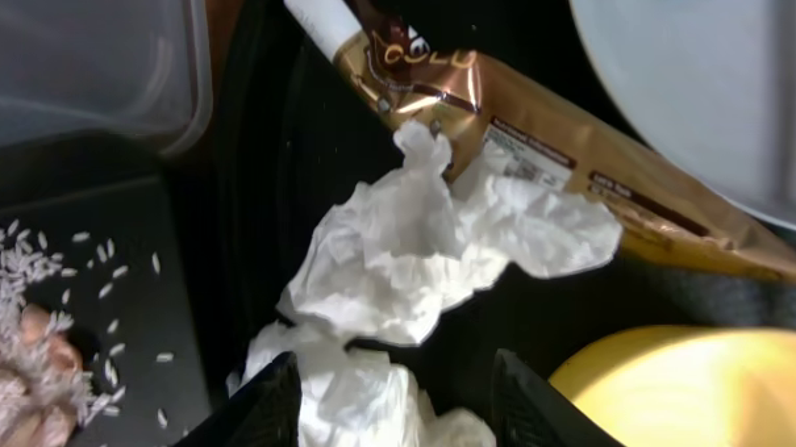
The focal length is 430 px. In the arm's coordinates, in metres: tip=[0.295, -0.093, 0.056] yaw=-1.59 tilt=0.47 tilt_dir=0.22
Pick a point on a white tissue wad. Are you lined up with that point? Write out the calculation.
White tissue wad: pixel (417, 245)
Going straight down, the gripper lands at: (408, 336)
Error right in the image ≈ 0.003 m
Error up in the image ≈ 0.027 m
Image right, in the arm's axes = (cos(yaw), sin(yaw)) = (cos(-1.59), sin(-1.59)) = (-0.019, -1.000)
Image up, in the arm's axes = (-sin(yaw), cos(yaw)) = (1.000, -0.019)
Move = error right × image right + error up × image up = 0.003 × (-0.019, -1.000) + 0.027 × (1.000, -0.019) = (0.027, -0.004) m
Goal = tip + move = (0.295, -0.093) + (0.027, -0.004) = (0.322, -0.097) m
Length of the move = √(0.027² + (-0.004)²) = 0.027 m
Lined up (within 0.02 m)? 0.027 ≥ 0.02, so no
